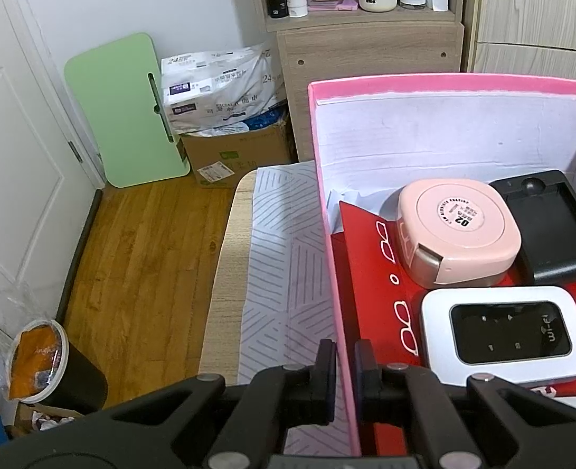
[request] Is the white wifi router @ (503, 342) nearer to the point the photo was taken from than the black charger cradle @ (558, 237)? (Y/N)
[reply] Y
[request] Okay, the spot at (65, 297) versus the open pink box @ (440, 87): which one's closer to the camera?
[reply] the open pink box @ (440, 87)
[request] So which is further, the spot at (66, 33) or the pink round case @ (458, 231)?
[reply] the spot at (66, 33)
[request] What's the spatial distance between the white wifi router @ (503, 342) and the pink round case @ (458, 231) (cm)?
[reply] 7.0 centimetres
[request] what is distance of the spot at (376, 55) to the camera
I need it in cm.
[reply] 87.7 centimetres
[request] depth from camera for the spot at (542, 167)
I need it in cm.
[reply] 24.2 centimetres
